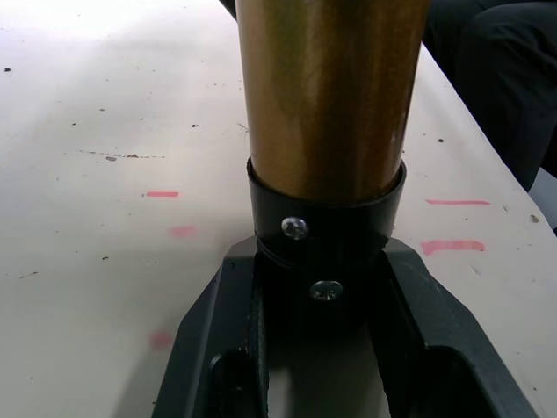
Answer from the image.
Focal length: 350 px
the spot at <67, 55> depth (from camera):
19.0 centimeters.
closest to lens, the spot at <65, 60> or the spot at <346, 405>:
The spot at <346, 405>.
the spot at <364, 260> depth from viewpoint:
6.9 centimeters.
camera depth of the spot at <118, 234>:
10.8 centimeters.
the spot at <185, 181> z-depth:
12.5 centimeters.
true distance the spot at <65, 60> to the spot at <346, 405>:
21.1 centimeters.
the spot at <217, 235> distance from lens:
10.7 centimeters.
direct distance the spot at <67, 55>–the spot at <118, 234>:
14.0 centimeters.
